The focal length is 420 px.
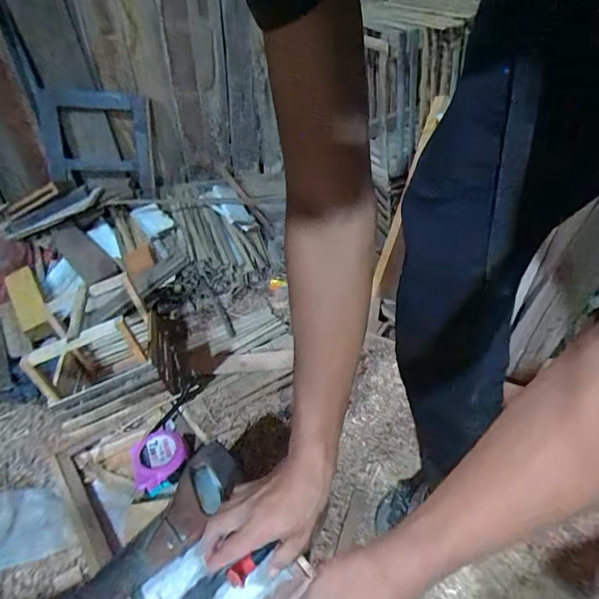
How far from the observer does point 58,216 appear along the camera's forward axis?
4.758ft

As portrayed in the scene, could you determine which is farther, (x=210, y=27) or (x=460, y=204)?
(x=210, y=27)

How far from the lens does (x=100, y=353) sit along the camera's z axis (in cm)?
111.3

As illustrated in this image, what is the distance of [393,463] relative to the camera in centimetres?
85.1

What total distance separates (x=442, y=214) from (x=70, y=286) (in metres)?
1.24

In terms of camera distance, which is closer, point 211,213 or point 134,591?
point 134,591

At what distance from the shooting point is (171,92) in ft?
4.88

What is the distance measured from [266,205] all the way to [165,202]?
404 mm

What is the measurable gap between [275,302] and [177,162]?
0.76 meters

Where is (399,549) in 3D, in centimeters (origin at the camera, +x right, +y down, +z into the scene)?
(7.2, 18.0, 30.0)

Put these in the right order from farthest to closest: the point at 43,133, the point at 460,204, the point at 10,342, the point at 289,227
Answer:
1. the point at 43,133
2. the point at 10,342
3. the point at 460,204
4. the point at 289,227

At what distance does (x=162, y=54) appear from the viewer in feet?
4.61

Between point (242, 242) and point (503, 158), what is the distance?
3.738 ft

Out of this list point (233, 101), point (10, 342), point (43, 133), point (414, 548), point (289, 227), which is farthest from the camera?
point (233, 101)

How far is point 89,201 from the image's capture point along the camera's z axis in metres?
1.48

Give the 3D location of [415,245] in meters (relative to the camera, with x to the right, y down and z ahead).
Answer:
(0.142, -0.066, 0.509)

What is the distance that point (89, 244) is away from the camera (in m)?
1.41

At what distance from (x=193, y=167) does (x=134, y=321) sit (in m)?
0.81

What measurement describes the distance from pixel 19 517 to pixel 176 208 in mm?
1103

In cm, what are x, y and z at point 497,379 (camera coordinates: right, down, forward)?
(28.8, 11.6, 60.8)

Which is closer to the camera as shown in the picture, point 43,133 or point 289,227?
point 289,227

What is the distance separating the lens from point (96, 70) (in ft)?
4.46

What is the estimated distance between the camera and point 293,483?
1.346 feet
